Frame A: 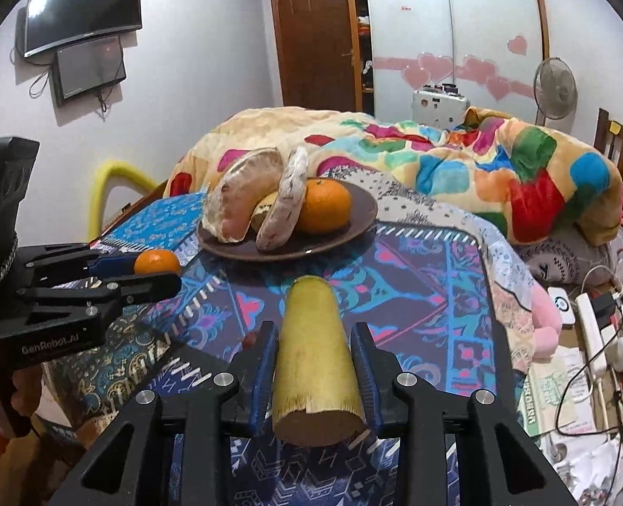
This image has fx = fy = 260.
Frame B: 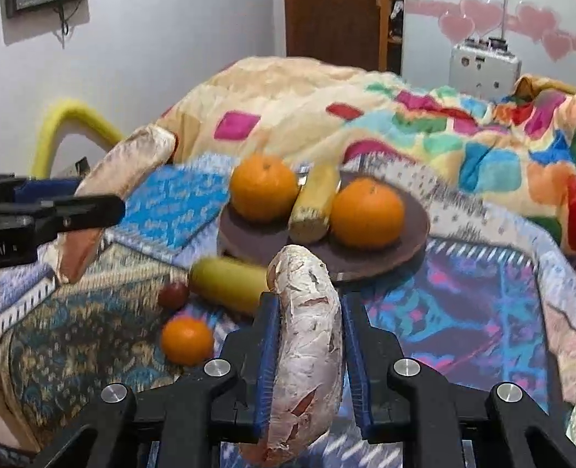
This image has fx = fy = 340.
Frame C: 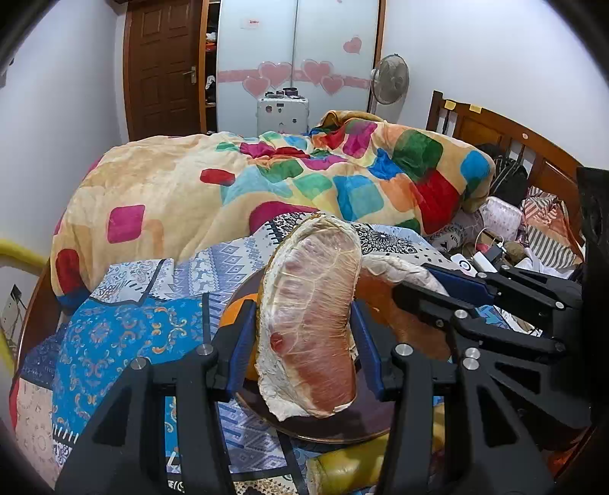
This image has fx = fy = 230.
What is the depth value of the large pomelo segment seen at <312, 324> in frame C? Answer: 10.7 centimeters
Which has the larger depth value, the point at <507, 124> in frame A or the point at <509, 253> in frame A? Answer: the point at <507, 124> in frame A
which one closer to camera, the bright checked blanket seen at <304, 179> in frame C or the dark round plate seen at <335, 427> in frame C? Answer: the dark round plate
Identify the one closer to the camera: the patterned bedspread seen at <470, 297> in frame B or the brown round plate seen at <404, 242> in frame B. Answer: the patterned bedspread
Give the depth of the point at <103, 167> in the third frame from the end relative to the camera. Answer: 95.2 centimeters
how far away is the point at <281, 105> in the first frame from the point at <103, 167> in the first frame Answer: 207.8 centimeters
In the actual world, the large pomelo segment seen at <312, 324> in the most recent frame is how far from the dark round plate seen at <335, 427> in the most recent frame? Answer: 8.4 centimeters
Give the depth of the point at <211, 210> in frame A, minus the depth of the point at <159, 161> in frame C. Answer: -28.9 centimeters
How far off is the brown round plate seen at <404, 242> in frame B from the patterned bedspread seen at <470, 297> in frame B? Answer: 7.3 centimeters
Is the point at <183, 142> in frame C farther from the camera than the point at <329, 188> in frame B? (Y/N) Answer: Y
